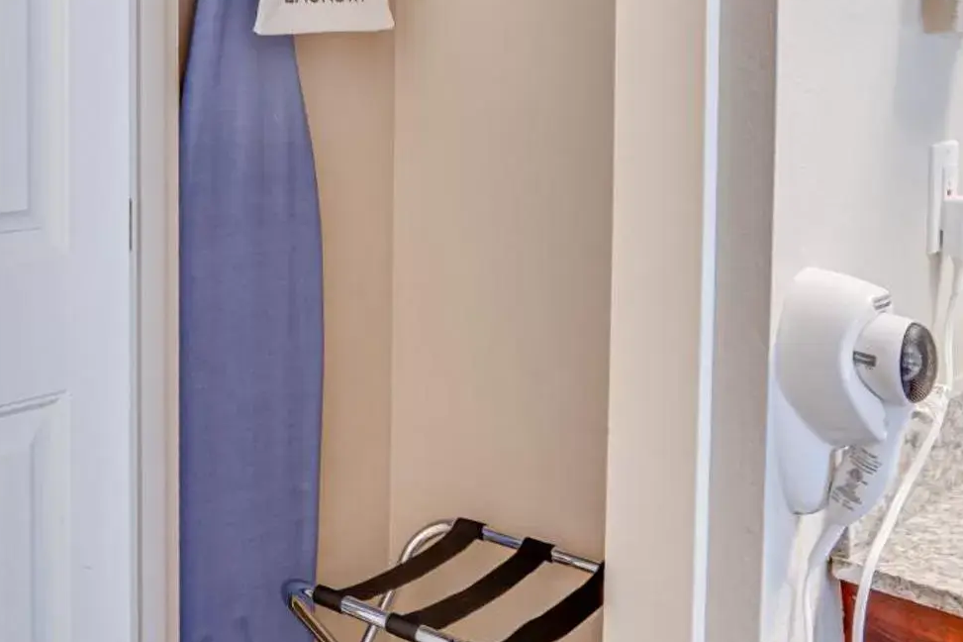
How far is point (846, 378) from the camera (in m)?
1.130
